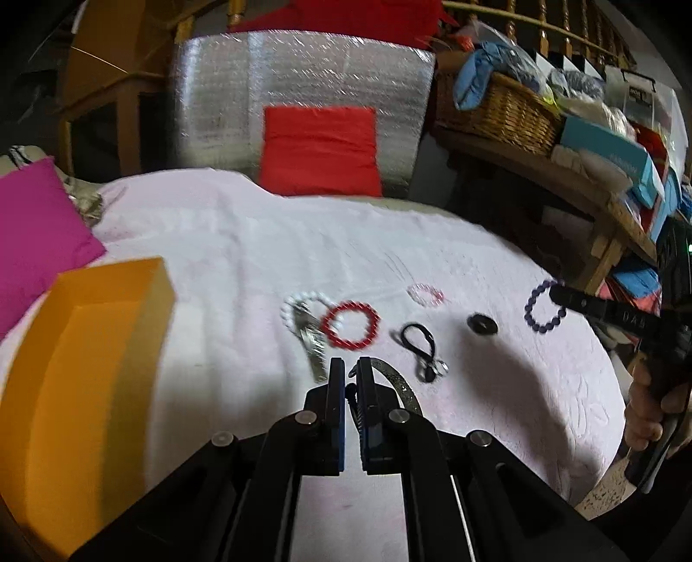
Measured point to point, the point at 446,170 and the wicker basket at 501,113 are 50.9 centimetres apart.
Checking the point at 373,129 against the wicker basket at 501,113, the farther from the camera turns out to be the point at 373,129.
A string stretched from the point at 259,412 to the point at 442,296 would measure 27.6 centimetres.
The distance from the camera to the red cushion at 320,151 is 76.3 centimetres.
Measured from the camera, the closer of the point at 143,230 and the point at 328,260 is the point at 328,260.
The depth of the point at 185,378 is 21.3 centimetres.
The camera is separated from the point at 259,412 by 20.0 centimetres.
